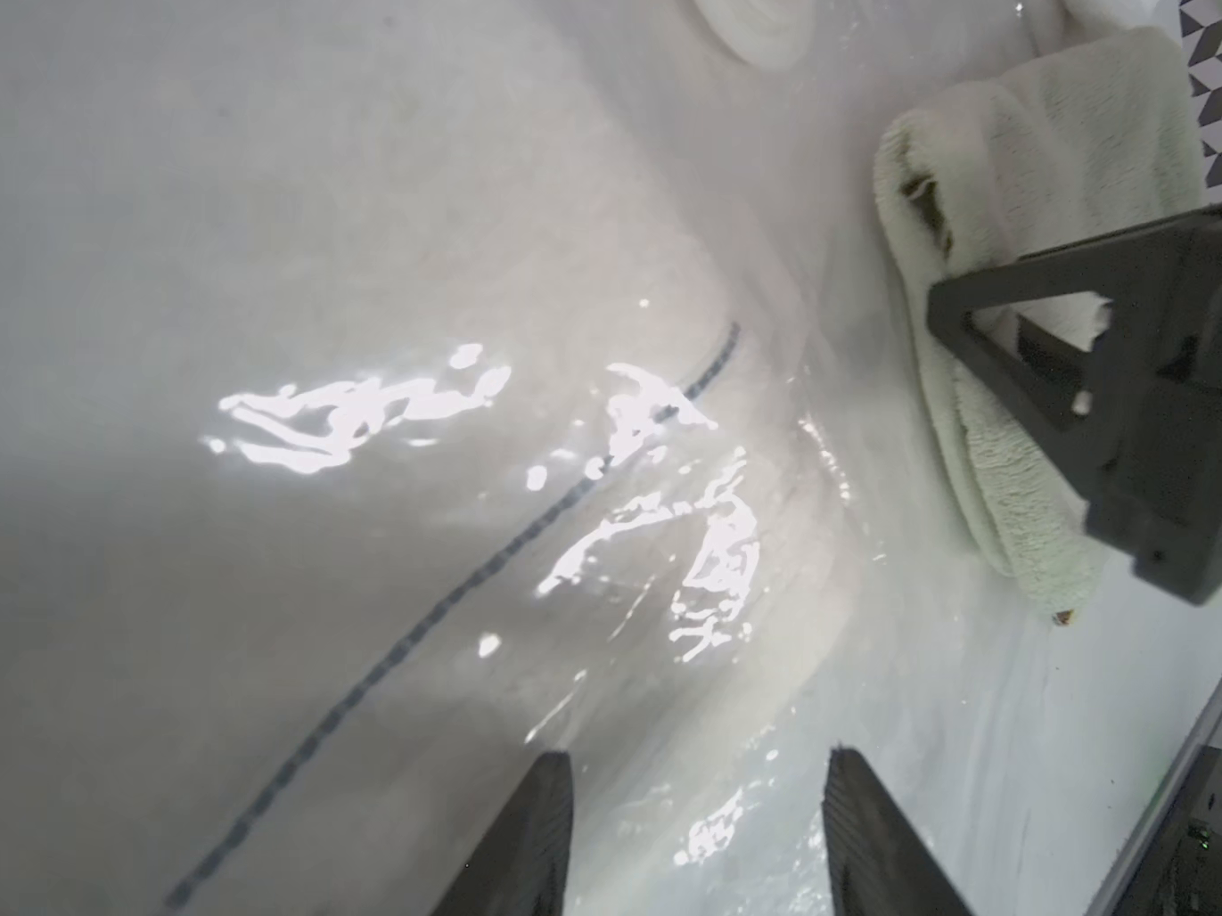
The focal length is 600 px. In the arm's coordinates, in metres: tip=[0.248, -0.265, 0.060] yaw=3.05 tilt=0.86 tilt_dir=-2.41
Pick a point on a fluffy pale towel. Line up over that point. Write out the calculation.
Fluffy pale towel: pixel (1054, 154)
Where the gripper would land: (522, 677)
Offset right in the picture ≈ 0.178 m
Offset up in the picture ≈ 0.147 m
Picture right, in the arm's axes = (cos(yaw), sin(yaw)) = (cos(3.05), sin(3.05)) = (-0.996, 0.091)
Picture up, in the arm's axes = (-sin(yaw), cos(yaw)) = (-0.091, -0.996)
Move = offset right × picture right + offset up × picture up = 0.178 × (-0.996, 0.091) + 0.147 × (-0.091, -0.996) = (-0.191, -0.130) m
New position = tip + move = (0.248, -0.265) + (-0.191, -0.130) = (0.057, -0.395) m
Distance to move = √((-0.191)² + (-0.130)²) = 0.231 m
Lined up to begin with (within 0.02 m)? 0.231 ≥ 0.02, so no
